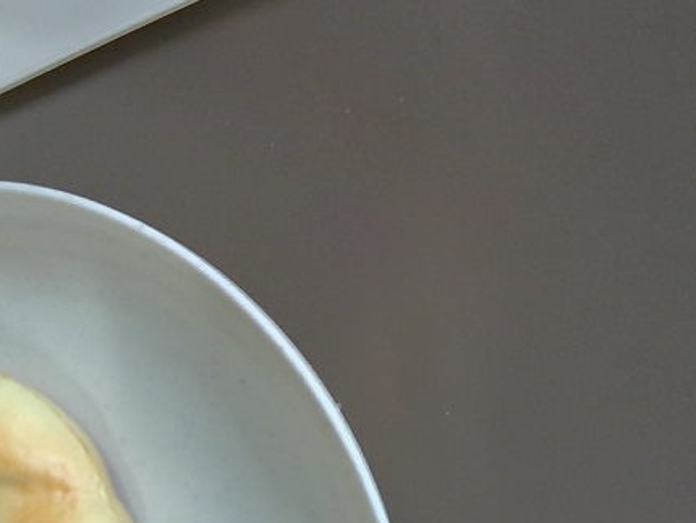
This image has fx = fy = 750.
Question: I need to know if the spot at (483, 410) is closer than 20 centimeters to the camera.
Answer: no

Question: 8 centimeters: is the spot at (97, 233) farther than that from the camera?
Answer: yes

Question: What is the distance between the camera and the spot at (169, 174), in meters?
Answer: 0.397 meters

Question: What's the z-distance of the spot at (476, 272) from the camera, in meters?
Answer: 0.334 meters

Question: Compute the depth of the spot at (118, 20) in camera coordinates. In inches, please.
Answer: 15.7 inches

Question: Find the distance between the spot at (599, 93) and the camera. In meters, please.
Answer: 0.308 meters

